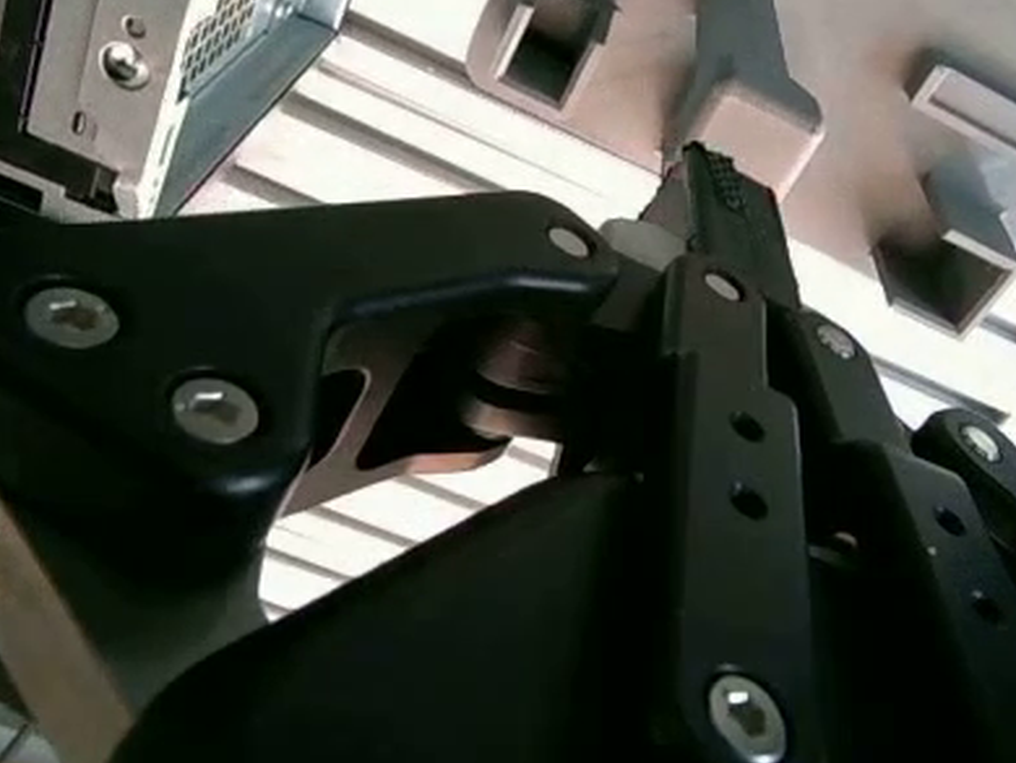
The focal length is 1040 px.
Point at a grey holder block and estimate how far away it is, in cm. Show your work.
Location: (946, 285)
Edges: (903, 309), (989, 201)
Size in pixels = √((989 − 903)² + (309 − 201)²) = 138 px
Real size ≈ 5.3 cm
Depth = focal length × real size ÷ size in pixels = 1040 × 5.3 ÷ 138 = 39.9 cm
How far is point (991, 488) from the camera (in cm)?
11.5
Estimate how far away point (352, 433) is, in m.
0.10
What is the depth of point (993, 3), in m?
0.35
